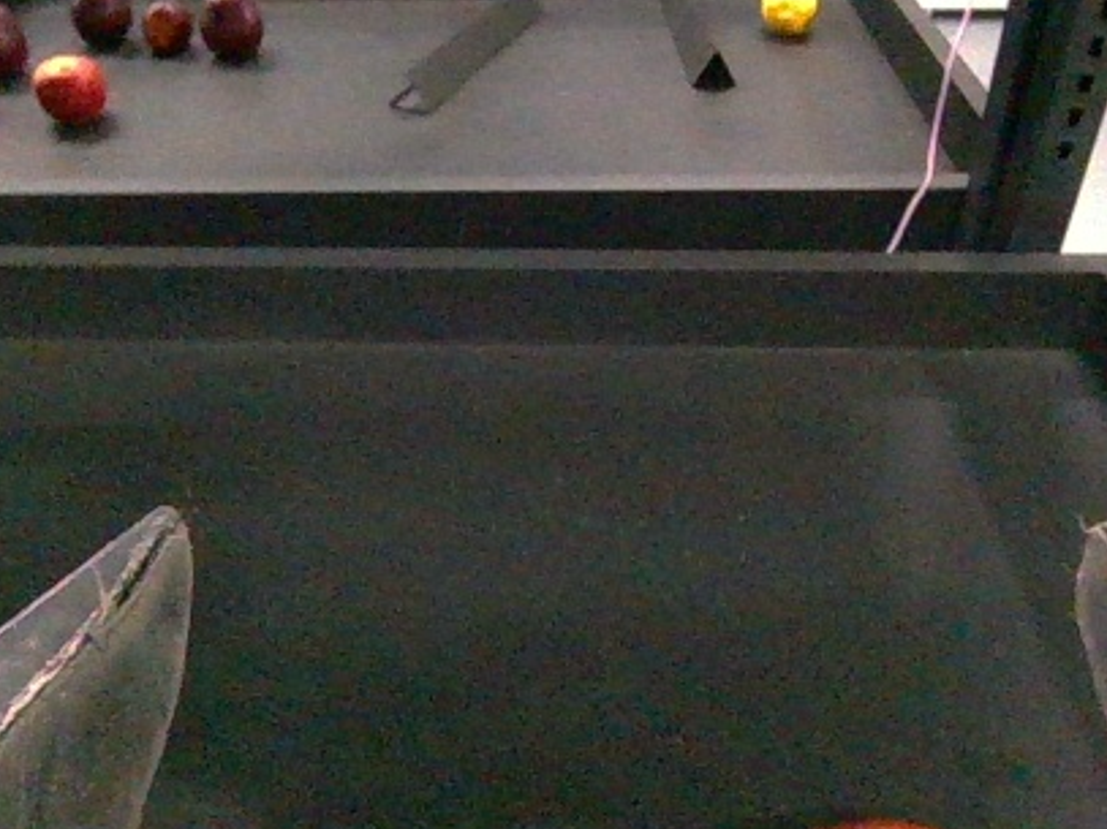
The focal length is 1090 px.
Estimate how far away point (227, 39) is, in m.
1.188
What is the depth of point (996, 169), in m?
0.776
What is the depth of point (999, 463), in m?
0.673
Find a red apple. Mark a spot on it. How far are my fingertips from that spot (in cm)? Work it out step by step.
Where the fingertips would meet: at (630, 558), depth ≈ 10.0 cm
Red apple: at (69, 82), depth ≈ 105.2 cm
Ahead = object depth - fingertip depth = 105.2 - 10.0 = 95.2 cm
Right of the fingertips ≈ -47.2 cm
Down from the fingertips ≈ -24.9 cm
Distance = sqrt(ahead^2 + right^2 + down^2) = sqrt(95.2^2 + (-47.2)^2 + (-24.9)^2) = 109.1 cm
